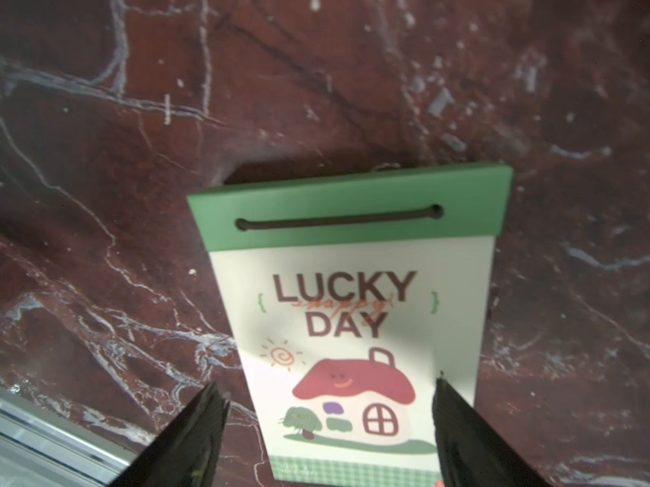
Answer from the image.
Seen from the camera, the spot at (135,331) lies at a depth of 14.2 centimeters.
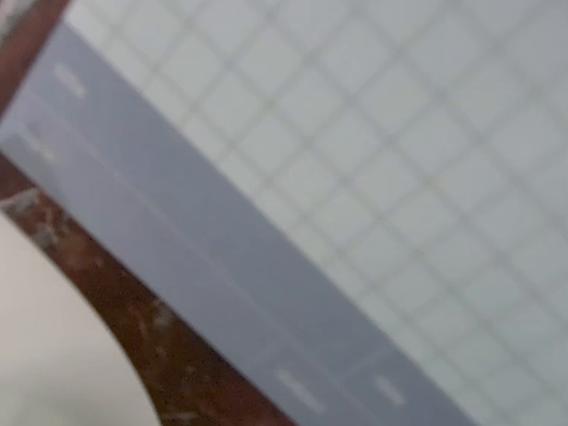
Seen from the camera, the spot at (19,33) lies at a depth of 5.8 centimeters.
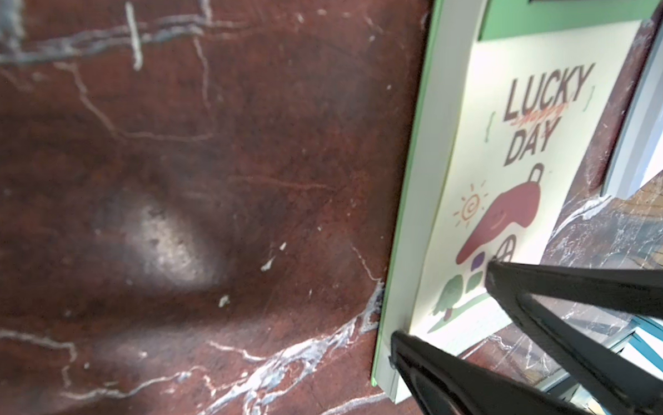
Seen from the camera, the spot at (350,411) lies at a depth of 16.6 centimeters.
